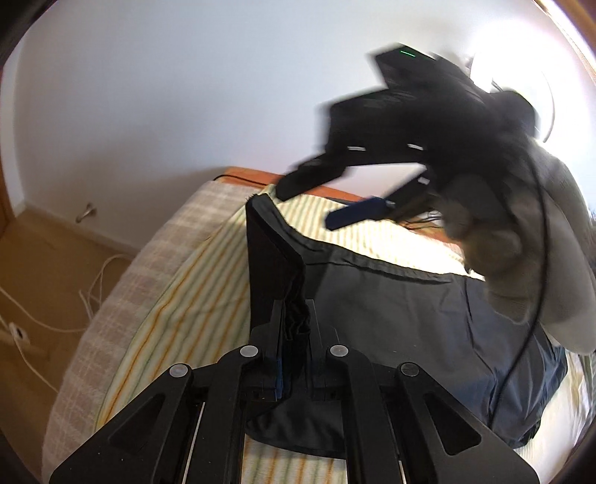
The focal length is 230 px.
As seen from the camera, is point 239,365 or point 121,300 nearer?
point 239,365

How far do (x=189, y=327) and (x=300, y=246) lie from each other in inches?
5.64

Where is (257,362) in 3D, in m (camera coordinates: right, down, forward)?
(-0.013, 0.040, 0.072)

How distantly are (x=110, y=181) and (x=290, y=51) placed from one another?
53.7 centimetres

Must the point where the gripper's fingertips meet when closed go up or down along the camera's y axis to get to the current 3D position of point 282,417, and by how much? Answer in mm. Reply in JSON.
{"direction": "down", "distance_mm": 78}

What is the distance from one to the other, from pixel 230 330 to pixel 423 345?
0.577 ft

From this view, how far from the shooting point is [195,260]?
0.205 meters

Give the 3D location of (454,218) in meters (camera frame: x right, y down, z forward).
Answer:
(0.092, -0.016, 0.107)

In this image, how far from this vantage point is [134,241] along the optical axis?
0.569 m

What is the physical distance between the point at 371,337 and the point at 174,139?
18.97 inches

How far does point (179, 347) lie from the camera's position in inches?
5.58

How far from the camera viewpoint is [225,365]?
0.067 meters

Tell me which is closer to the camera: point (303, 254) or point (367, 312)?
point (367, 312)

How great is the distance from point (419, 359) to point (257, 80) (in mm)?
453

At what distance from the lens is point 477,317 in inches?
8.83

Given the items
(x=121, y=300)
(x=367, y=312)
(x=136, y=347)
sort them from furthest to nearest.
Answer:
(x=367, y=312)
(x=121, y=300)
(x=136, y=347)

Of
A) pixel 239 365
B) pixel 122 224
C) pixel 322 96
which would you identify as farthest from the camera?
pixel 122 224

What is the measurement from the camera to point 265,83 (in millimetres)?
321

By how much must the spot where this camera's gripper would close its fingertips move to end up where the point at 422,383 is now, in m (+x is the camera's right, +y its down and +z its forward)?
(0.040, 0.008, -0.077)

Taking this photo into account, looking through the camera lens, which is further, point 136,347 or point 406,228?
point 406,228

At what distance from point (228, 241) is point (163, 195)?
14.02 inches

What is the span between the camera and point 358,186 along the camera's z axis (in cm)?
41.9

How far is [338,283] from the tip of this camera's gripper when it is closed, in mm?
100

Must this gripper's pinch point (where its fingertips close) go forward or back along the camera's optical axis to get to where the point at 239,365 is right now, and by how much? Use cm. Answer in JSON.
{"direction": "back", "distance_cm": 6.3}

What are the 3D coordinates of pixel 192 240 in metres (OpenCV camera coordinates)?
(-0.108, -0.007, 0.227)

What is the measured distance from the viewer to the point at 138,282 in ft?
0.559

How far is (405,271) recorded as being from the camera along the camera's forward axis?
0.262 m
